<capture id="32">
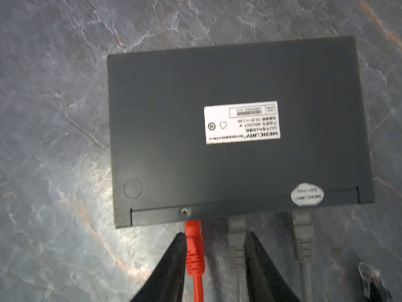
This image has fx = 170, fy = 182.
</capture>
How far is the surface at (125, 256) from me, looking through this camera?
130 millimetres
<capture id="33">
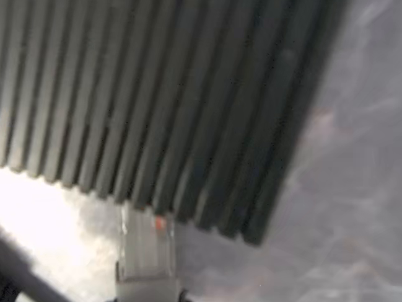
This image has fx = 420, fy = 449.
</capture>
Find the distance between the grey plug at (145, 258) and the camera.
98 millimetres
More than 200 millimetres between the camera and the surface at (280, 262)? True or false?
false
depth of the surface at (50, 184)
98 millimetres
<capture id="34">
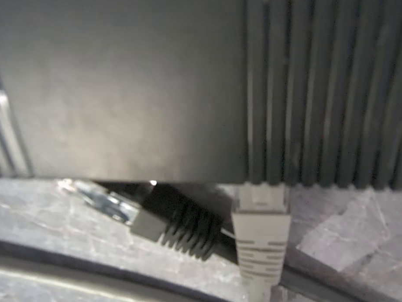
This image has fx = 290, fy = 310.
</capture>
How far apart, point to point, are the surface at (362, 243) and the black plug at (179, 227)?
54 millimetres
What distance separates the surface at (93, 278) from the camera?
107 millimetres
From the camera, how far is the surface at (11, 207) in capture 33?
100 millimetres
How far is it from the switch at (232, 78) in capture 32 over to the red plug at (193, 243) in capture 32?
101 millimetres
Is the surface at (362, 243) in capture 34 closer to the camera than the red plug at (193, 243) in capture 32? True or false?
true
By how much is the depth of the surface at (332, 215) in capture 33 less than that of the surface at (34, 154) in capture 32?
34 millimetres
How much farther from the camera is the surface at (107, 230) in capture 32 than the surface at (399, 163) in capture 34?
90 millimetres
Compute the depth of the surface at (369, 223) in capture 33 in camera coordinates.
105 millimetres
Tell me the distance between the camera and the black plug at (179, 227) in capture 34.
78 millimetres
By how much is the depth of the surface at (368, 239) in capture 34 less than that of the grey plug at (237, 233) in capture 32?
34 millimetres
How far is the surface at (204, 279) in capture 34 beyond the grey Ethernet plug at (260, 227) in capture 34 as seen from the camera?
33 millimetres
